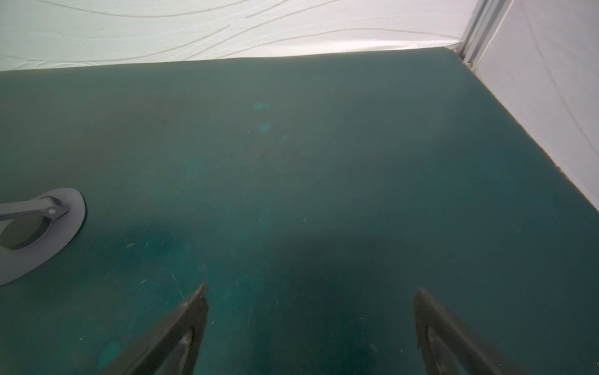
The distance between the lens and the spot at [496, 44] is 0.325 meters.
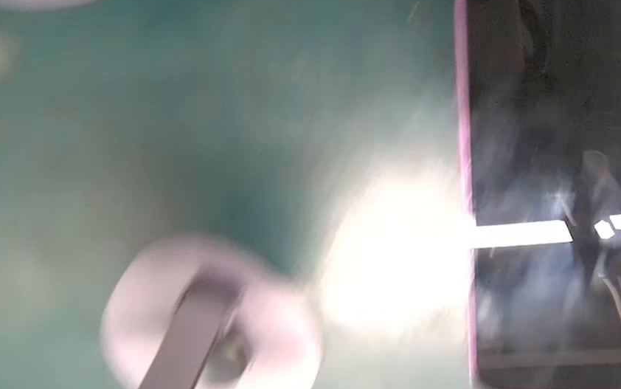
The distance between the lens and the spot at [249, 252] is 0.192 meters.
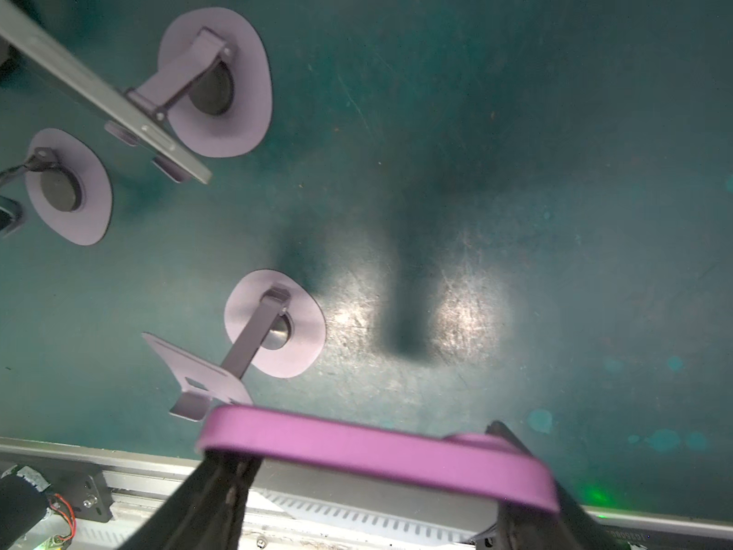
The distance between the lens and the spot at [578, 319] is 0.194 meters.
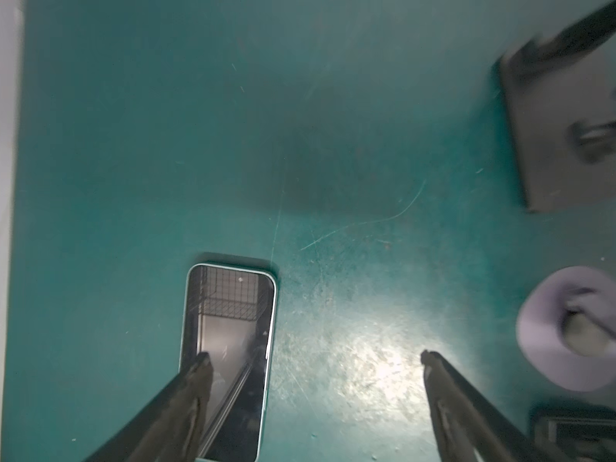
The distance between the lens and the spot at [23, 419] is 0.236 meters.
